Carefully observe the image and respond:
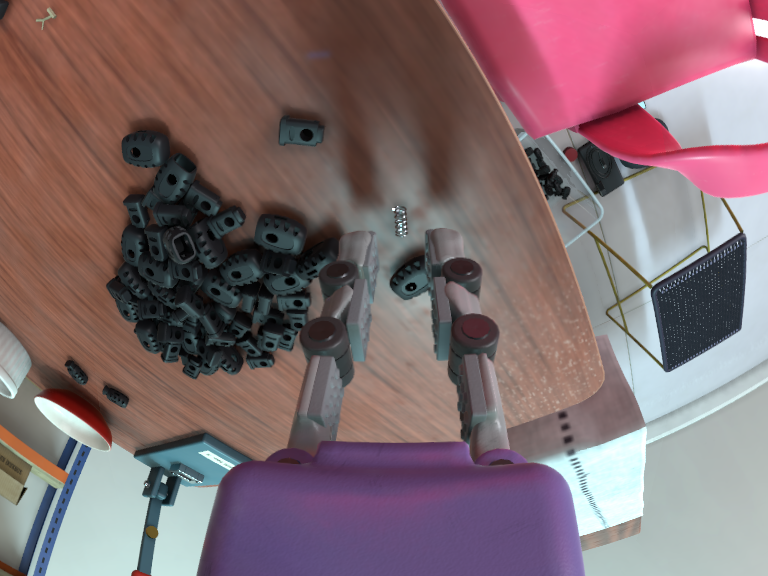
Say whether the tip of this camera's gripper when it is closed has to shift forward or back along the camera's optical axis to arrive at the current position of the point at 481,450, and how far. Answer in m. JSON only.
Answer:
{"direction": "back", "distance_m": 0.056}

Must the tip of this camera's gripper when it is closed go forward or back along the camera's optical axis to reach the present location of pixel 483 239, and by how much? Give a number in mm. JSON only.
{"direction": "forward", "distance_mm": 33}

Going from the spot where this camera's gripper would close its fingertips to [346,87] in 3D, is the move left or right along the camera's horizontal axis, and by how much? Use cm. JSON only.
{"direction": "left", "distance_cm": 2.0}

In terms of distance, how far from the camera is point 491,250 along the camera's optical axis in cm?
16.6

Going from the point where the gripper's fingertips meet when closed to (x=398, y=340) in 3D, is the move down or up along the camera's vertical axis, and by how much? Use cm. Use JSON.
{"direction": "down", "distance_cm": 3.5}

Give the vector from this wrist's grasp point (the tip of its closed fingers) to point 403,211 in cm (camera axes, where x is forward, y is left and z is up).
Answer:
(2.1, -0.2, 2.6)

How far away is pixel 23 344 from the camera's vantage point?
25.6 cm

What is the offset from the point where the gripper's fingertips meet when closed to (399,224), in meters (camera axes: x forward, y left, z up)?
(0.030, -0.001, 0.022)

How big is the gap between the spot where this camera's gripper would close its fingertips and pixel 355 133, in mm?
56

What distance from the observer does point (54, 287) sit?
0.650ft

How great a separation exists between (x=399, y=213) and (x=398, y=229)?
11 mm

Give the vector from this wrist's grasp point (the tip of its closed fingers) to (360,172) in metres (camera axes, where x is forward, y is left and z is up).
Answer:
(0.015, 0.015, 0.041)

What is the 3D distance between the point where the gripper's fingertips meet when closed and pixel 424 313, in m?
0.068

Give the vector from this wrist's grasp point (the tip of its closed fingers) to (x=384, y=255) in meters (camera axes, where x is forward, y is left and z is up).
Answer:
(0.041, 0.006, 0.009)

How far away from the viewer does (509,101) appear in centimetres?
34.7

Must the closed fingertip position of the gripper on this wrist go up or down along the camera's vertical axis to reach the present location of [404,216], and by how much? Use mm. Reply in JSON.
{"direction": "up", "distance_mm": 24}

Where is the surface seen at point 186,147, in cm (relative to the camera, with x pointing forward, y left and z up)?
(13.8, 8.5, 6.1)

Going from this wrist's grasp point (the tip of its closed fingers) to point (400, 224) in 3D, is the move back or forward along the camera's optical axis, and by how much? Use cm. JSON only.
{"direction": "forward", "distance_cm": 3.0}

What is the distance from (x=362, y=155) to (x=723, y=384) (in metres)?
1.990

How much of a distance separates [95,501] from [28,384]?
577mm
